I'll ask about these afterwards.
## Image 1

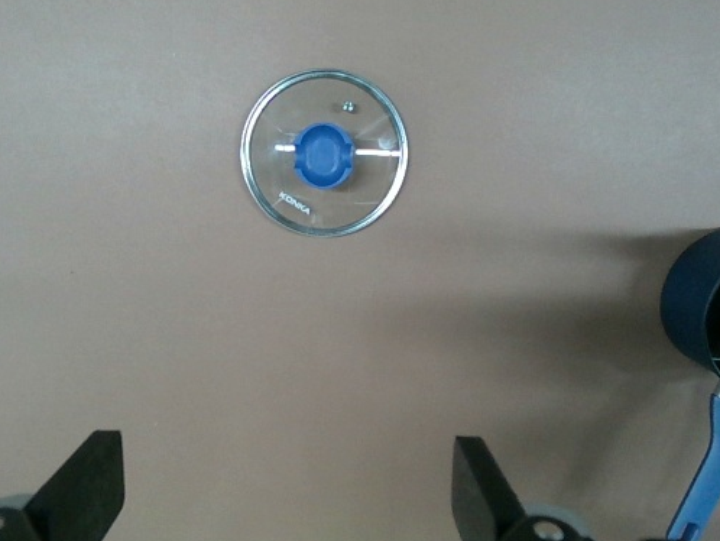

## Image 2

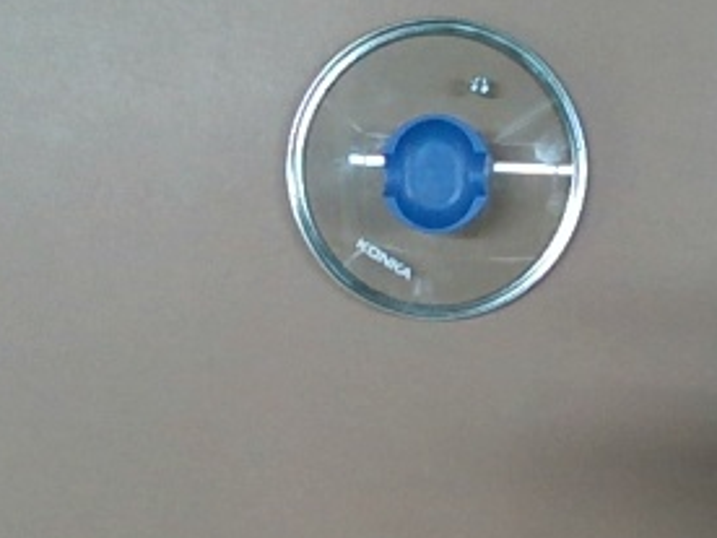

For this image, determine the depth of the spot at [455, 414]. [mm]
605
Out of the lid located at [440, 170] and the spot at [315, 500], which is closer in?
lid located at [440, 170]
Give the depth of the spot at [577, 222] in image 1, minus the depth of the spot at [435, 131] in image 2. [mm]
82
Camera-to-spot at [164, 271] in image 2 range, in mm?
611
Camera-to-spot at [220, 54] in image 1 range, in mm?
556
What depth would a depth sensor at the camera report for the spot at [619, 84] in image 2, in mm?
579
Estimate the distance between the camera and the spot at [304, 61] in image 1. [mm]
562
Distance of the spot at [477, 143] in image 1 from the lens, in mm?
591
